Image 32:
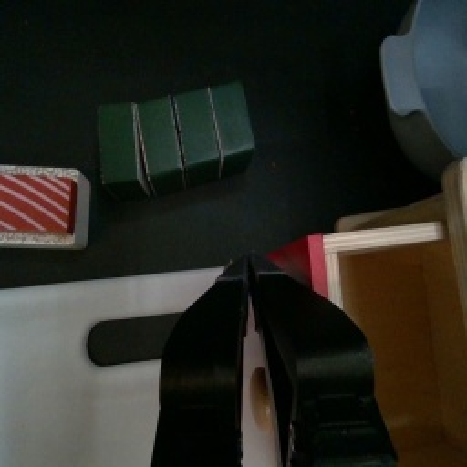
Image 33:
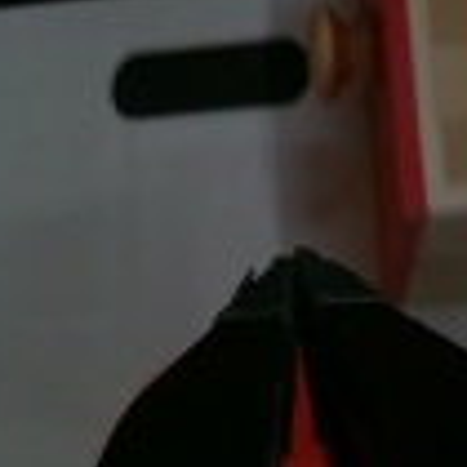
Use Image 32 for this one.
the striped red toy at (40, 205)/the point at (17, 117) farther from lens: the point at (17, 117)
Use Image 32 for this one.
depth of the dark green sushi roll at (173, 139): 19.0cm
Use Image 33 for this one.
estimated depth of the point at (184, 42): 30.0cm
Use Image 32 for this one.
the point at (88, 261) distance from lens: 20.6cm
